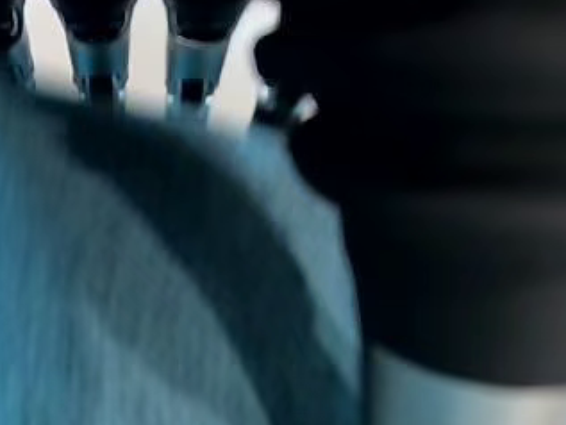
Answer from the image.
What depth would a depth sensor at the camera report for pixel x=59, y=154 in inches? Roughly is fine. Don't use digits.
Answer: five inches
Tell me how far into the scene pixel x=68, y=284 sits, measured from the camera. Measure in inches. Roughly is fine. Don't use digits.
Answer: four inches
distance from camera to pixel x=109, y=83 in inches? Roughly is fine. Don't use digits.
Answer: six inches
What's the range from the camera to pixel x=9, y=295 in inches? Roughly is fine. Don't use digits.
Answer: four inches
